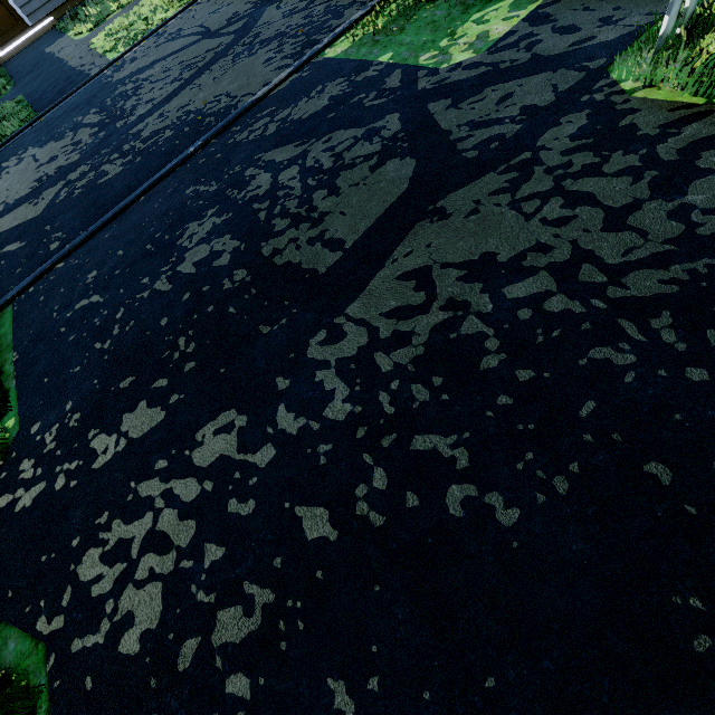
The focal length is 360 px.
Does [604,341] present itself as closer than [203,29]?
Yes

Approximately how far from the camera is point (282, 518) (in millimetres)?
1991

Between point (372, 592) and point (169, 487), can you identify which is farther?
point (169, 487)

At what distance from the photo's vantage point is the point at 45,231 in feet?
17.5

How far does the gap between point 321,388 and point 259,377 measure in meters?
0.53

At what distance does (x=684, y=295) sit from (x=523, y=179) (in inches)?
53.4

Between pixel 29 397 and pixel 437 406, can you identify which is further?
pixel 29 397

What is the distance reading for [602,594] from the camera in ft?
4.56

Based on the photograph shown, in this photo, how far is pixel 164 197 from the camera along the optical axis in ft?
15.0

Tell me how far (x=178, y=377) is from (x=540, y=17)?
4.89 metres

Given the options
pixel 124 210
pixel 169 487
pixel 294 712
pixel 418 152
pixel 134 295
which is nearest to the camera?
pixel 294 712

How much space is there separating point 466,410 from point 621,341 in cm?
85

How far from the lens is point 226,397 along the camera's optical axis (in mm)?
2586

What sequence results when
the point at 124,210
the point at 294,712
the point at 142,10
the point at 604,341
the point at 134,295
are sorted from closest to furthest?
the point at 294,712
the point at 604,341
the point at 134,295
the point at 124,210
the point at 142,10

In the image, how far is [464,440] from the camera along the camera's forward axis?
6.09 ft

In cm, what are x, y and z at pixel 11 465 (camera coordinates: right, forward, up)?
(-288, 297, -90)

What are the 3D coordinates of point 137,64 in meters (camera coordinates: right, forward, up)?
(-4.97, 8.09, 6.64)

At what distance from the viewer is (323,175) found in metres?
3.51

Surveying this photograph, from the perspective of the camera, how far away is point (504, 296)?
2197mm

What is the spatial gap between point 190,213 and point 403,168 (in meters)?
2.48

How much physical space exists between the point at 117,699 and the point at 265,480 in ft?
4.09

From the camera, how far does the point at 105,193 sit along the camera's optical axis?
530cm

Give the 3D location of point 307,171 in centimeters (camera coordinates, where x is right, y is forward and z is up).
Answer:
(-51, 365, 190)
